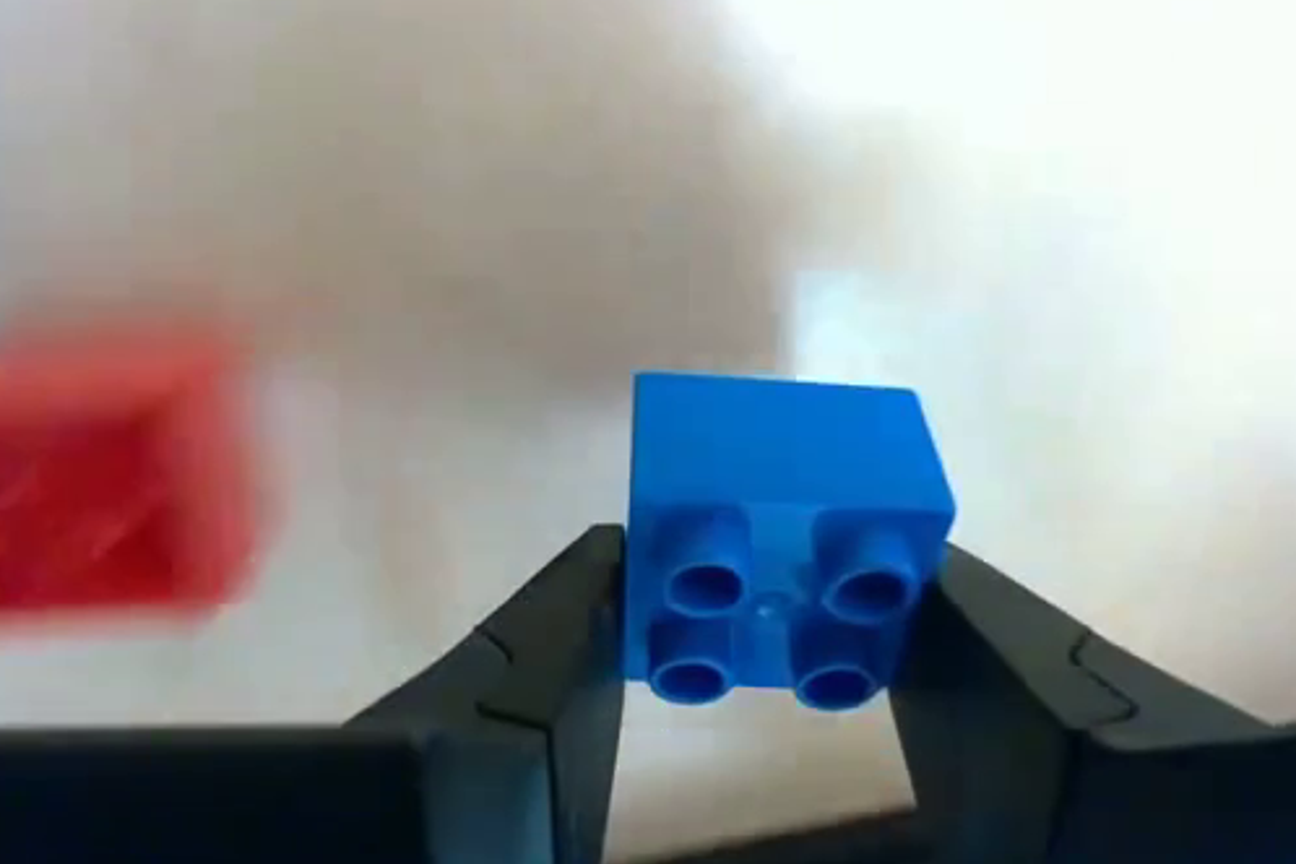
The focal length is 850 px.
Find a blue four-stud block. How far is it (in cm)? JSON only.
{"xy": [776, 524], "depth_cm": 8.2}
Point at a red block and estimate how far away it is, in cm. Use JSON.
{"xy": [61, 469], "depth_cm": 9.3}
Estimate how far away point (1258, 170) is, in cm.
11.6
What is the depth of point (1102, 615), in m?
0.155
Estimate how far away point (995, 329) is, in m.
0.123
